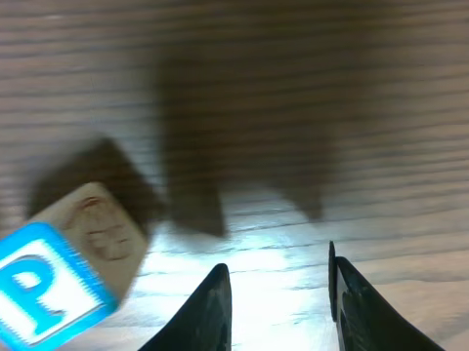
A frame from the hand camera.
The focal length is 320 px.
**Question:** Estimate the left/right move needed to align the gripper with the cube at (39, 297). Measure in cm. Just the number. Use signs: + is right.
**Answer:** -6

